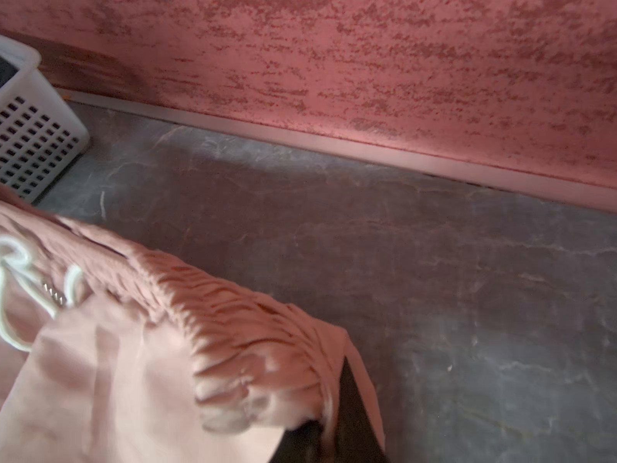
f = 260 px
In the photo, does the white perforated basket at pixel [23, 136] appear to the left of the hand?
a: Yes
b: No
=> a
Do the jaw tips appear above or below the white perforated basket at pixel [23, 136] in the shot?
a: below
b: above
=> a
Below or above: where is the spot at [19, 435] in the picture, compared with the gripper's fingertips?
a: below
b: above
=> a
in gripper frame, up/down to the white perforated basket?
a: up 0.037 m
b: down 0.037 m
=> a
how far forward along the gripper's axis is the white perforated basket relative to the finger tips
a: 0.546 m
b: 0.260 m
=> b
